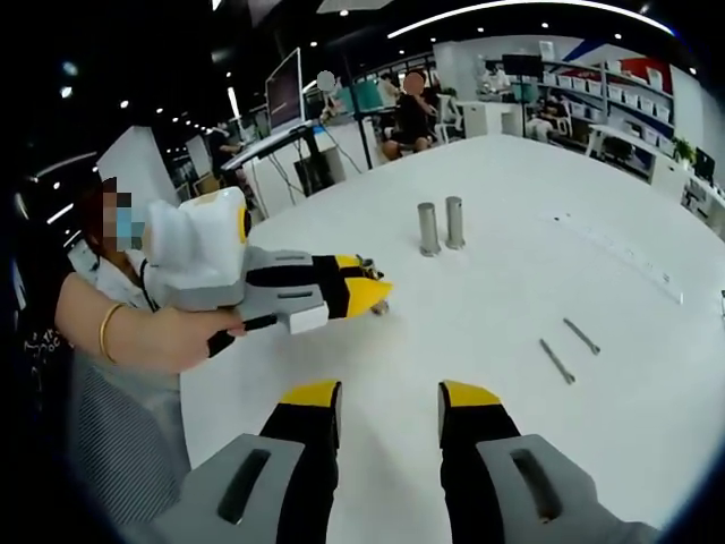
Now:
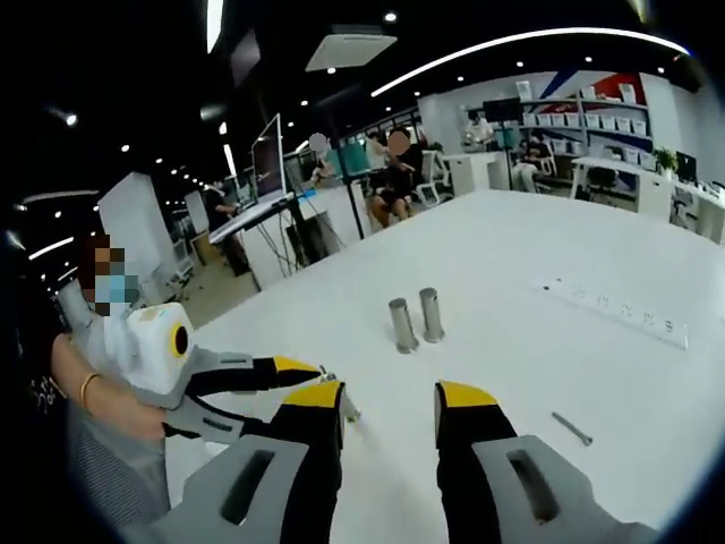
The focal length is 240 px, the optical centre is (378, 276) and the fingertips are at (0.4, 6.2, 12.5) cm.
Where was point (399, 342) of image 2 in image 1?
[423, 246]
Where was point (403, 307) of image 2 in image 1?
[431, 210]
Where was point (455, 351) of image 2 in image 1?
[475, 258]
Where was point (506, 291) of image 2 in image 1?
[521, 216]
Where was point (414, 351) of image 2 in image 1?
[436, 255]
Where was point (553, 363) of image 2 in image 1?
[562, 279]
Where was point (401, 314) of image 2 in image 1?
[428, 216]
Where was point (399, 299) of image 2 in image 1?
[427, 203]
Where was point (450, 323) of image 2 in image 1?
[469, 235]
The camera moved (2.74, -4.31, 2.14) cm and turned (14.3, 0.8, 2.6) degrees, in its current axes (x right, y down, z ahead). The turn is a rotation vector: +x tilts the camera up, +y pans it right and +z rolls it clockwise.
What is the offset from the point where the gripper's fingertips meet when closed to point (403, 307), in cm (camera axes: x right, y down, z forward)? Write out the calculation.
Match in image 1: (431, 210)
Lens distortion: too large to triangulate
Estimated depth ~ 24.3 cm
Right of the camera = (x - centre x) * depth / focal length = (403 - 378) * 24.3 / 240 = 2.5 cm
Down from the camera = (y - centre y) * depth / focal length = (307 - 276) * 24.3 / 240 = 3.1 cm
From the fingertips = (right, down, depth) - fingertips = (2.5, 3.1, 24.3) - (0.4, 6.2, 12.5) = (2.1, -3.1, 11.8) cm
Between the fingers? no
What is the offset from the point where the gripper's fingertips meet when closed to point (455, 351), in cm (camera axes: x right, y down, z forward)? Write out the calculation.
Match in image 1: (475, 258)
Lens distortion: too large to triangulate
Estimated depth ~ 24.9 cm
Right of the camera ~ 8.6 cm
Down from the camera ~ 8.5 cm
From the fingertips = (right, down, depth) - fingertips = (8.6, 8.5, 24.9) - (0.4, 6.2, 12.5) = (8.2, 2.3, 12.4) cm
Between the fingers? no
